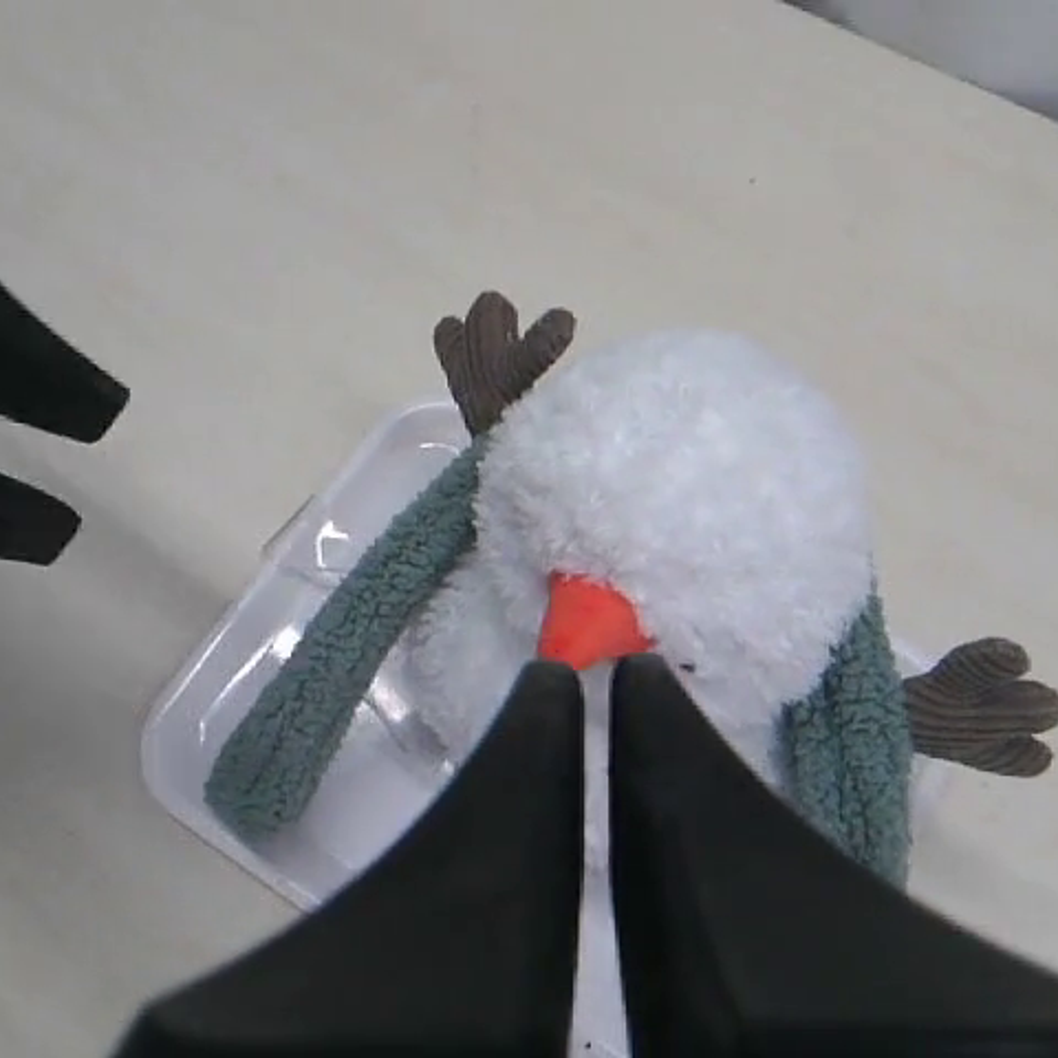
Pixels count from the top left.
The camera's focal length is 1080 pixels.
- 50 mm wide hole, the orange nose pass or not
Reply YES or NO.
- YES.
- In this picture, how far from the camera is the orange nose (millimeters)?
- About 258 mm.
